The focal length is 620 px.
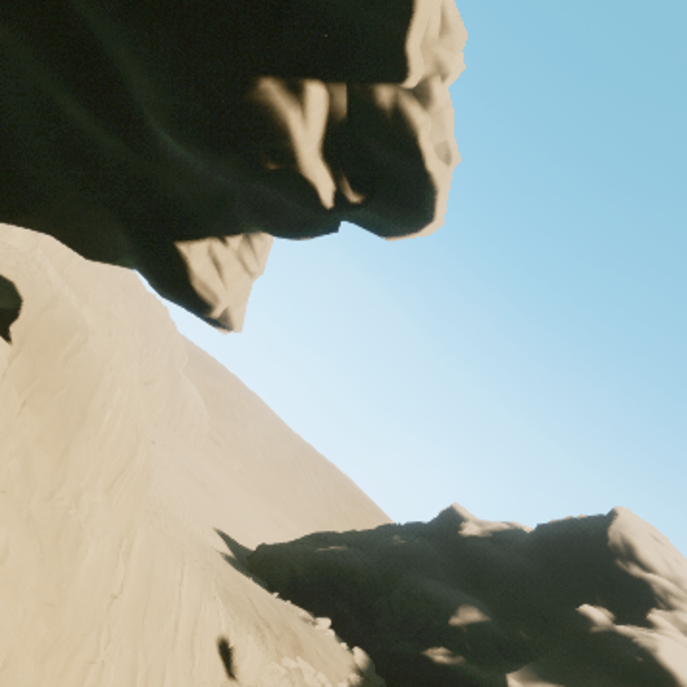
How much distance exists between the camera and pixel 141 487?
74.2 feet

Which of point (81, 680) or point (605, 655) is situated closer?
point (81, 680)

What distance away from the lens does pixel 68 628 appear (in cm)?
1158

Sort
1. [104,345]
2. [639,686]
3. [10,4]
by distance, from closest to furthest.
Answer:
1. [10,4]
2. [104,345]
3. [639,686]

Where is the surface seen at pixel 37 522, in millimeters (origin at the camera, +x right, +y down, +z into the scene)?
(-6461, 3768, 12161)

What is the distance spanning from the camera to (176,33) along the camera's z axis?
26.7ft

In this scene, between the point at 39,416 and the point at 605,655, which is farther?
the point at 605,655

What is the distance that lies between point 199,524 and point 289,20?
40629 mm

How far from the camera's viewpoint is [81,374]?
16.7 meters

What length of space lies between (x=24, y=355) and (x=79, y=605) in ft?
17.9

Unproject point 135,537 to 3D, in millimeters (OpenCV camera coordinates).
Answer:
(-7218, 6698, 20304)

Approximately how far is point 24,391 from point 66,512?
2.95 metres

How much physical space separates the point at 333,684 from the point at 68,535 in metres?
19.8

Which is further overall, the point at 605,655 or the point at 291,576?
the point at 291,576

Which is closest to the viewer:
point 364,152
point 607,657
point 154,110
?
point 154,110

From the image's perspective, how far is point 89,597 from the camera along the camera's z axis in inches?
493

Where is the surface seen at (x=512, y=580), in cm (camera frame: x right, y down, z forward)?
(1060, 1531, 4103)

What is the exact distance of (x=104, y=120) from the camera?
9.41m

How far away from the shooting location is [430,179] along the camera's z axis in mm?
10935

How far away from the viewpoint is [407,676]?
3298 centimetres

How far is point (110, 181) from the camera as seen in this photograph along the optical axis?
35.5 ft

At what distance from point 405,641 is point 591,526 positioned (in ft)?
61.8

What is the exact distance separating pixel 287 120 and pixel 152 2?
2.36 m
